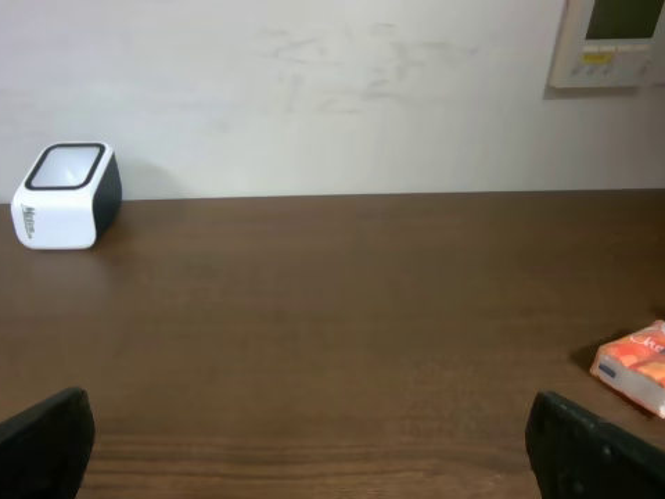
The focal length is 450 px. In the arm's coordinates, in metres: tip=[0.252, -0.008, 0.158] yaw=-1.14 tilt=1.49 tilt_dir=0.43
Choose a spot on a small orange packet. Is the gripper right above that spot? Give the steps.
Small orange packet: at (661, 365)
Going straight down, the gripper lands: below the image
Offset right in the image ~ 0.240 m
Offset up in the image ~ 0.163 m
Image right, in the arm's axes = (cos(yaw), sin(yaw)) = (cos(-1.14), sin(-1.14)) = (0.418, -0.909)
Image up, in the arm's axes = (-sin(yaw), cos(yaw)) = (0.909, 0.418)
Move = offset right * image right + offset up * image up = 0.240 * (0.418, -0.909) + 0.163 * (0.909, 0.418) = (0.248, -0.150) m
New position = tip + move = (0.252, -0.008) + (0.248, -0.150) = (0.500, -0.158) m
Distance to move = sqrt(0.248**2 + (-0.150)**2) = 0.290 m
Lined up (within 0.02 m)? 0.290 >= 0.02, so no
